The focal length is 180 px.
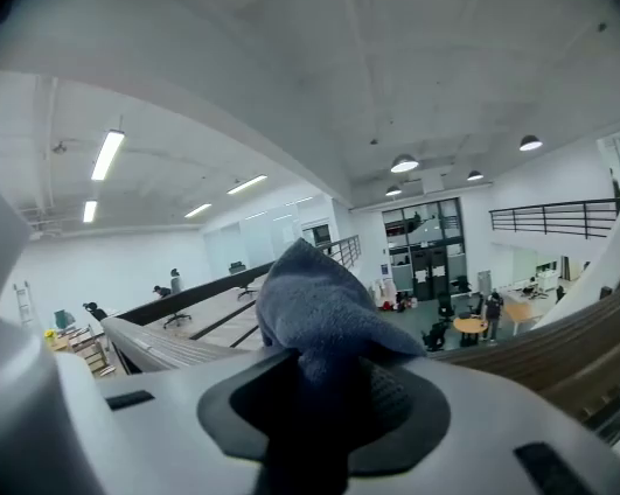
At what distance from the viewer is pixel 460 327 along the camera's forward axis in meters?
3.739

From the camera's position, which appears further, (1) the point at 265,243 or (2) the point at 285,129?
(1) the point at 265,243

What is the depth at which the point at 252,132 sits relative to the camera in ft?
4.862

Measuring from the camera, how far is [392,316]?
6.677 m

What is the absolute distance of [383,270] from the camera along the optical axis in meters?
7.520

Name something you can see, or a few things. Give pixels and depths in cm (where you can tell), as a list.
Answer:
- handrail (552, 343)
- cloth (318, 304): 9.4 cm

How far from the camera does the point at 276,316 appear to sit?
10.1 cm

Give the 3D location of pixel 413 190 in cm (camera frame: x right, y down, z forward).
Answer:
(412.3, -232.2, 628.9)

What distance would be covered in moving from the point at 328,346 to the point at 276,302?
40 mm

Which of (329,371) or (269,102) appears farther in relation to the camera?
(269,102)

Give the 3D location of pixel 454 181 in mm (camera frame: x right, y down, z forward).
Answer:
(5656, -2701, 5548)

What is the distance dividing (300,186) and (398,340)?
578.2cm

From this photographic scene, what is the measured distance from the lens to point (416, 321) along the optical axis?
19.035ft

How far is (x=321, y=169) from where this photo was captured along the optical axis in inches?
130.05

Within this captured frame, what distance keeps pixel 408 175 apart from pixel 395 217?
2.124 meters

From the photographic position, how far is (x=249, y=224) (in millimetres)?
6086

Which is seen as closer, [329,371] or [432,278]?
[329,371]
